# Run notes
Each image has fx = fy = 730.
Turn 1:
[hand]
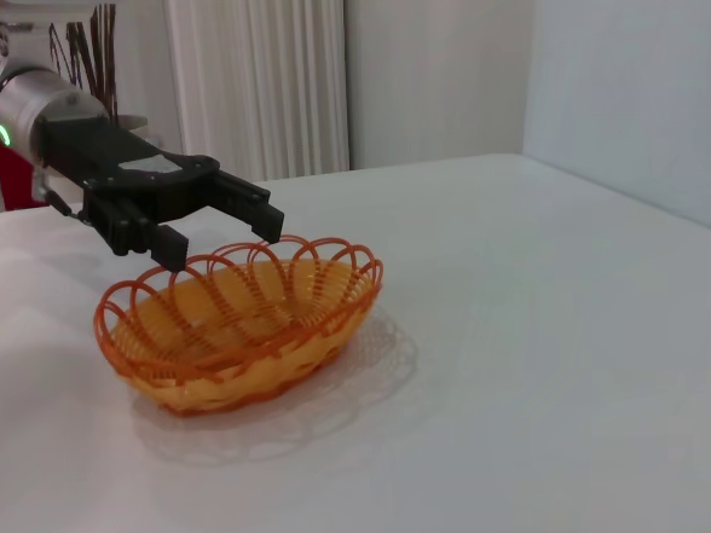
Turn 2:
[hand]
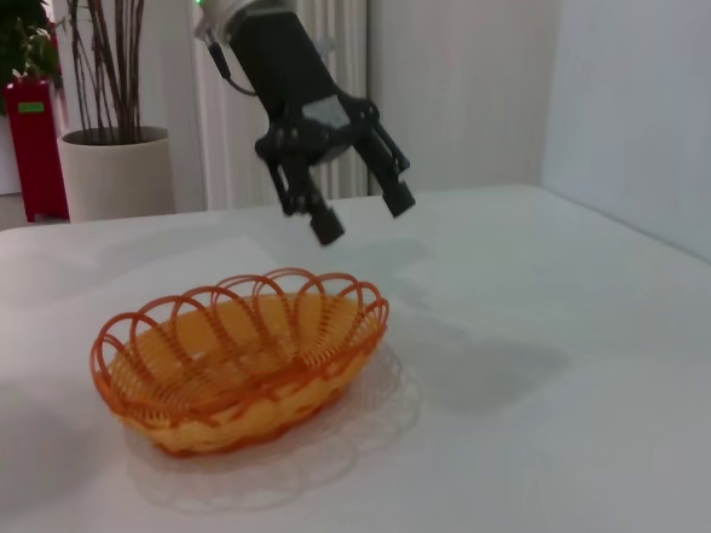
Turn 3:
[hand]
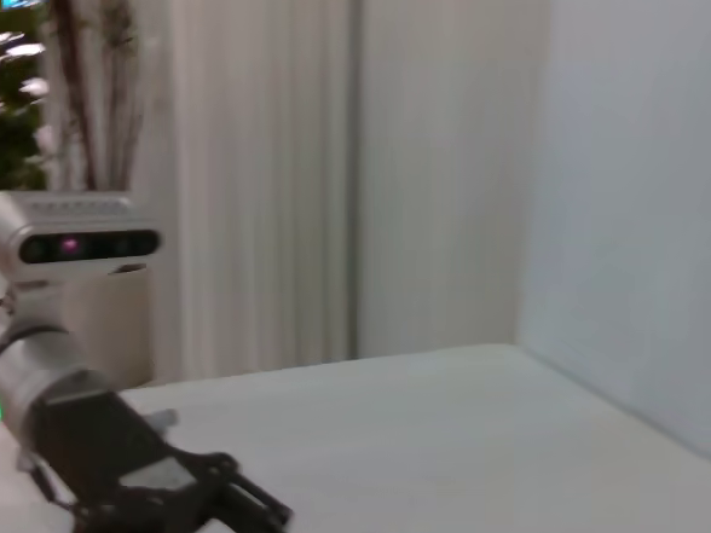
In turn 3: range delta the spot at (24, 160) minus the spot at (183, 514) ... 220.4 cm
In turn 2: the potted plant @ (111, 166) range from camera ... 199.6 cm
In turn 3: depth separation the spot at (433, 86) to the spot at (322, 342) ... 46.2 cm
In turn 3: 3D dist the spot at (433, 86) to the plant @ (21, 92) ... 178.9 cm
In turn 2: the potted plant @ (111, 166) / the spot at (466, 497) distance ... 184.6 cm
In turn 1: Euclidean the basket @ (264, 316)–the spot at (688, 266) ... 30.9 cm
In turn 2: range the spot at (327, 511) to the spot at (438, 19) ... 104.5 cm
